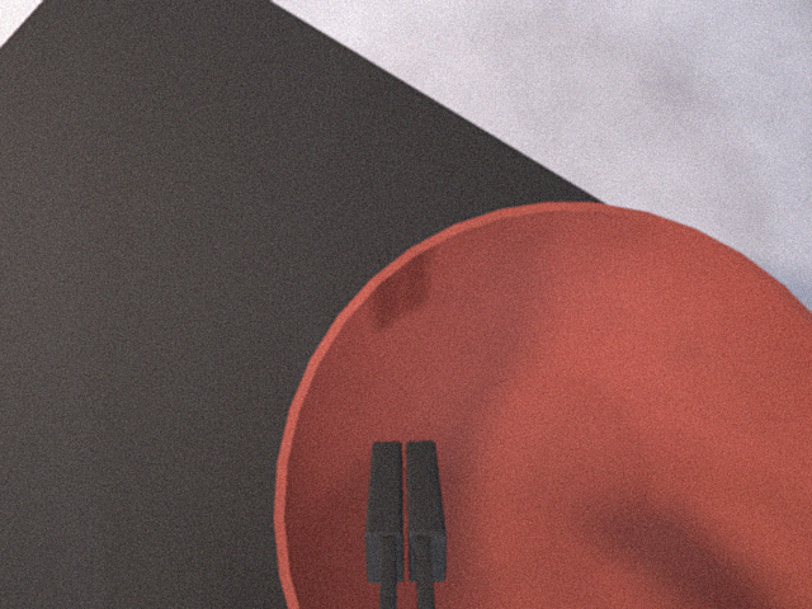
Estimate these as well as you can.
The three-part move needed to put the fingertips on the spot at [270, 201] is 6 cm to the left, 6 cm up and 10 cm forward.
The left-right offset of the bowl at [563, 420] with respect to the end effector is 6 cm to the right.
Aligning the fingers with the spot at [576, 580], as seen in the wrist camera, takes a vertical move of 7 cm down.
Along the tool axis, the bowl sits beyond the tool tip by 5 cm.
